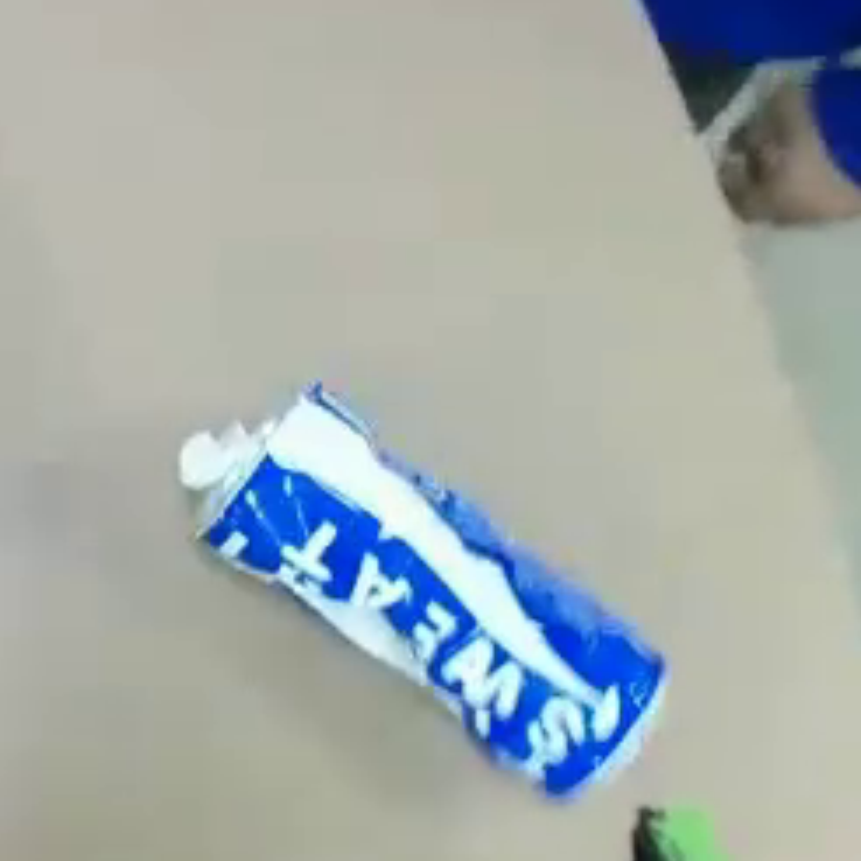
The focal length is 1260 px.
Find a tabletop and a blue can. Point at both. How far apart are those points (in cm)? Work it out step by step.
Tabletop: pixel (201, 148), depth ≈ 36.4 cm
Blue can: pixel (432, 593), depth ≈ 30.6 cm
Offset across the image ≈ 13.9 cm
Depth offset = 36.4 − 30.6 = 5.8 cm
Distance = √(offset across the image² + depth offset²) = √(13.9² + 5.8²) = 15.1 cm
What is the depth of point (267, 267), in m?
0.362
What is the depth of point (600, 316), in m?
0.379
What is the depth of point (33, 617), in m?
0.336
